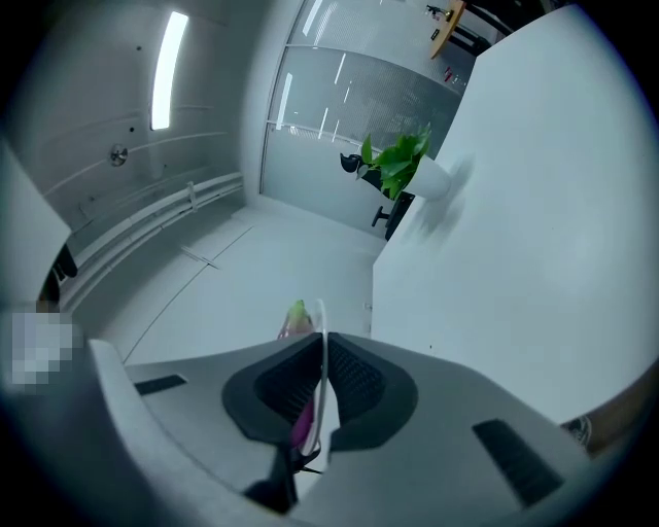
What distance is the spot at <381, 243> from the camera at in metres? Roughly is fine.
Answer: 2.4 metres
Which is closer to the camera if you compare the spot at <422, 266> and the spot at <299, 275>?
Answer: the spot at <422, 266>
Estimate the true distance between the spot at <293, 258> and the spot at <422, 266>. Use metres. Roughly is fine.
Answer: 1.7 metres
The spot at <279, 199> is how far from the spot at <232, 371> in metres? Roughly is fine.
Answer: 2.6 metres
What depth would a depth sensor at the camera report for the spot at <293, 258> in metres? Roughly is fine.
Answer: 1.9 metres
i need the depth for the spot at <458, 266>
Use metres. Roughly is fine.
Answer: 0.2 metres
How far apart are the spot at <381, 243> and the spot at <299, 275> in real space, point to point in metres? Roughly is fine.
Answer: 1.4 metres
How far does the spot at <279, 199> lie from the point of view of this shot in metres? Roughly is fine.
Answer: 2.3 metres
